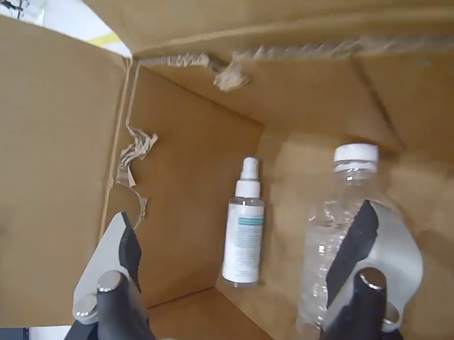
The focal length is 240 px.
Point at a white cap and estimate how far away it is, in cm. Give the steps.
Pixel: (247, 187)
Edge pixels: (247, 197), (252, 157)
Span in pixels = √((252 − 247)² + (197 − 157)²) = 40 px
Real span ≈ 4.5 cm
Depth = focal length × real span / span in pixels = 240 × 4.5 / 40 = 27.0 cm
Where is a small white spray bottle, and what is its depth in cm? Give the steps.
Pixel: (245, 215)
Edge pixels: (239, 286), (250, 157)
Span in pixels = √((250 − 239)² + (286 − 157)²) = 129 px
Real span ≈ 14.0 cm
Depth = focal length × real span / span in pixels = 240 × 14.0 / 129 = 26.0 cm
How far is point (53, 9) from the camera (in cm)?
356.1
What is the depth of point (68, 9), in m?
2.998
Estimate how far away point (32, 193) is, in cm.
15.5
